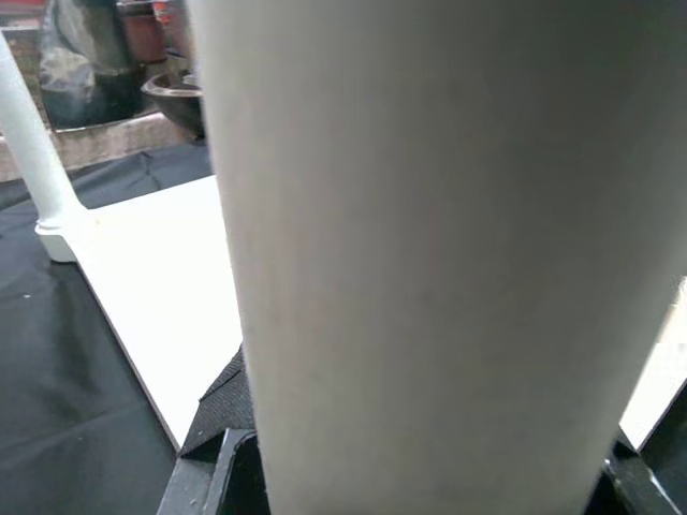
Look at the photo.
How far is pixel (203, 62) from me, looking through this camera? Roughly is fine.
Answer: about 4 centimetres
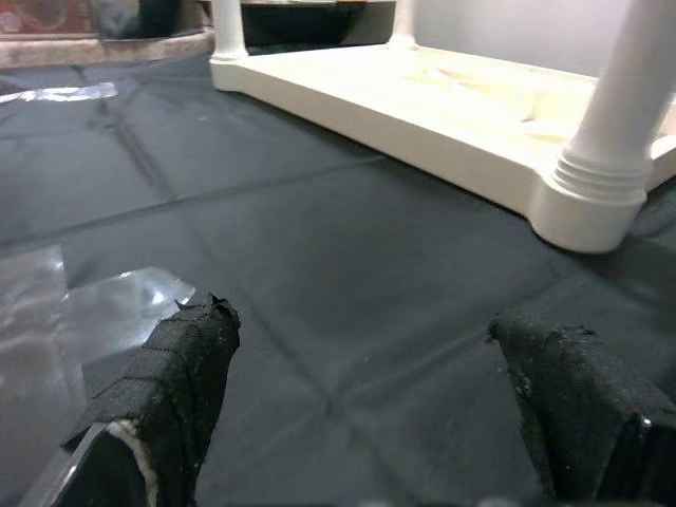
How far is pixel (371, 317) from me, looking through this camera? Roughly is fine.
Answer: about 20 centimetres
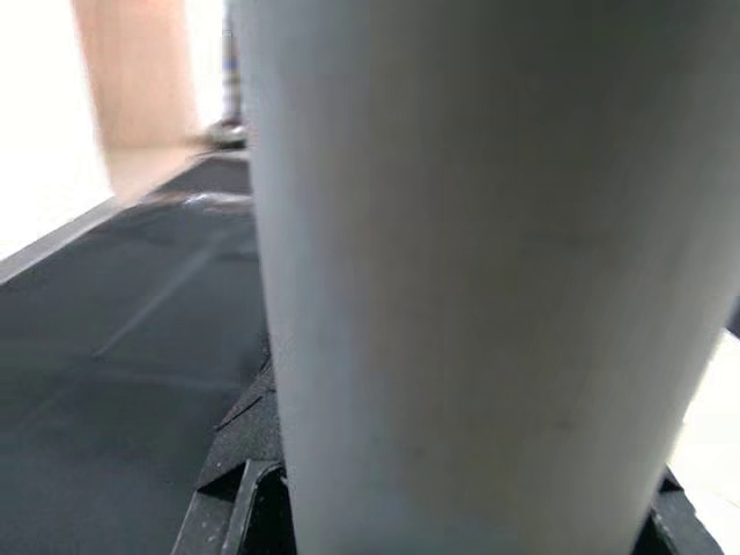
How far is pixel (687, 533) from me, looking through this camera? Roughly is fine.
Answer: about 6 centimetres
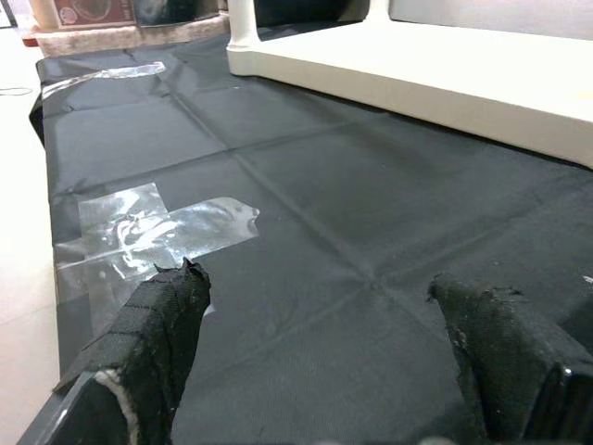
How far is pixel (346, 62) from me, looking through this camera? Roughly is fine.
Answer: about 46 centimetres
